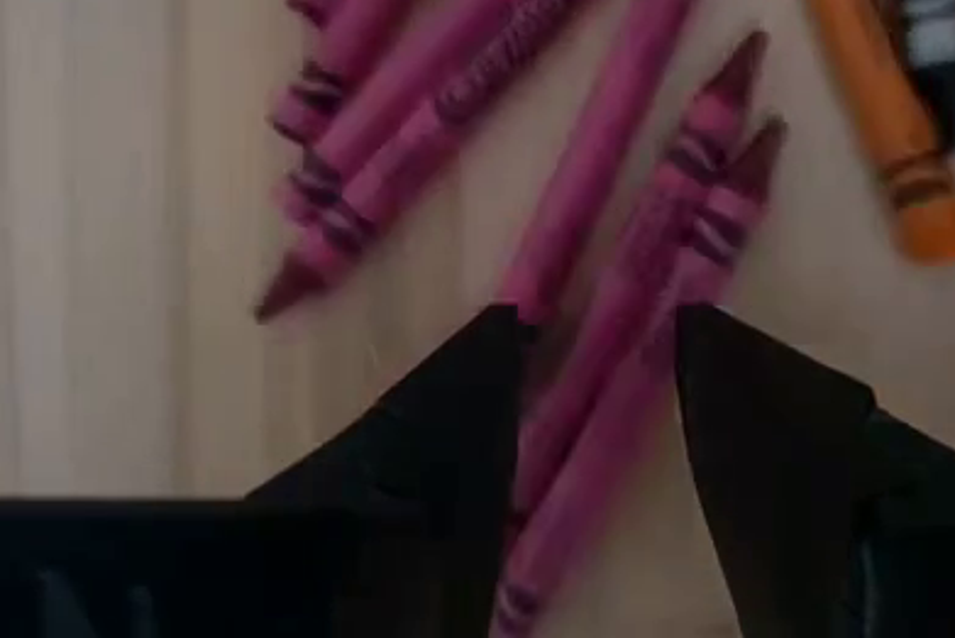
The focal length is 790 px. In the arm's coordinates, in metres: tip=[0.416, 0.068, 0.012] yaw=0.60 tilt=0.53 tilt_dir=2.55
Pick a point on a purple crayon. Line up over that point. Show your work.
Purple crayon: at (616, 328)
Where the gripper would land: (619, 341)
Offset right in the image ≈ 0.000 m
Offset up in the image ≈ 0.001 m
Image right, in the arm's axes = (cos(yaw), sin(yaw)) = (cos(0.60), sin(0.60)) = (0.825, 0.565)
Image up, in the arm's axes = (-sin(yaw), cos(yaw)) = (-0.565, 0.825)
Move = offset right · image right + offset up · image up = 0.000 · (0.825, 0.565) + 0.001 · (-0.565, 0.825) = (-0.001, 0.001) m
Goal = tip + move = (0.416, 0.068) + (-0.001, 0.001) = (0.415, 0.069) m
Length of the move = √((-0.001)² + 0.001²) = 0.001 m
Lined up to begin with (within 0.02 m)? 0.001 < 0.02, so yes
